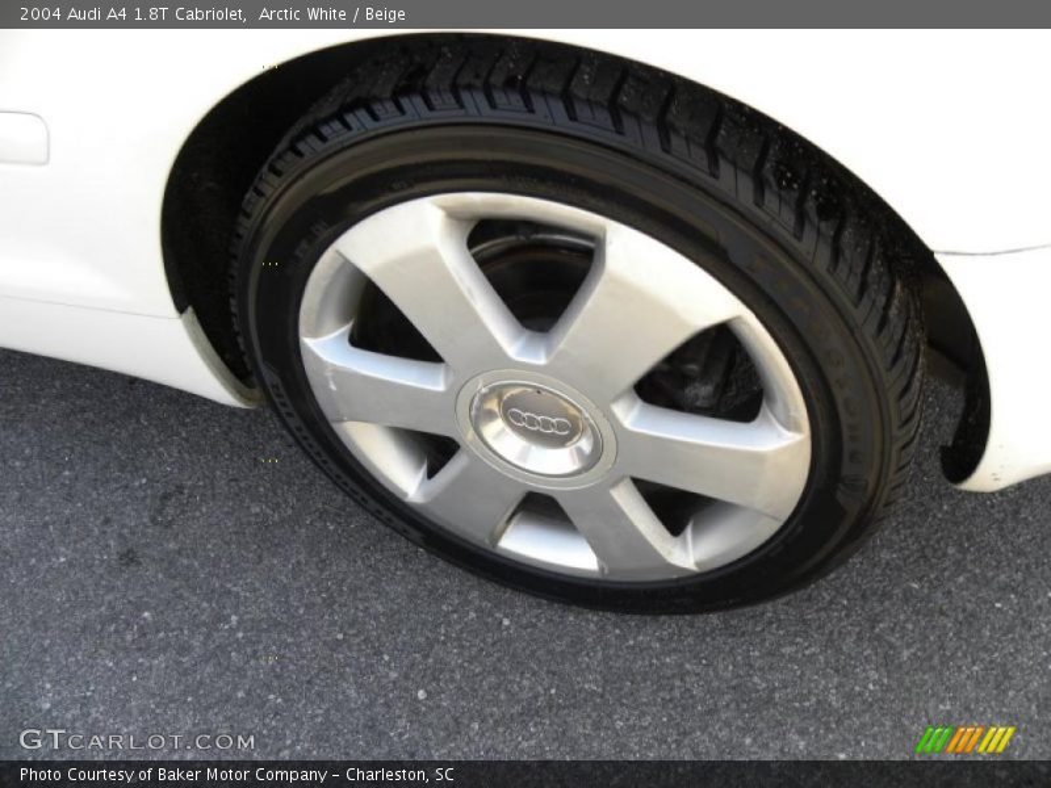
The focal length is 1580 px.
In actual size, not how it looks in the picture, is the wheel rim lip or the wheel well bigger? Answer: The wheel well.
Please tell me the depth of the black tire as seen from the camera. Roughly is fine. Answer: Roughly 4 feet.
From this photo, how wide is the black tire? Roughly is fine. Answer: Roughly 2 feet.
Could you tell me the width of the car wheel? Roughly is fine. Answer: Roughly 2 feet.
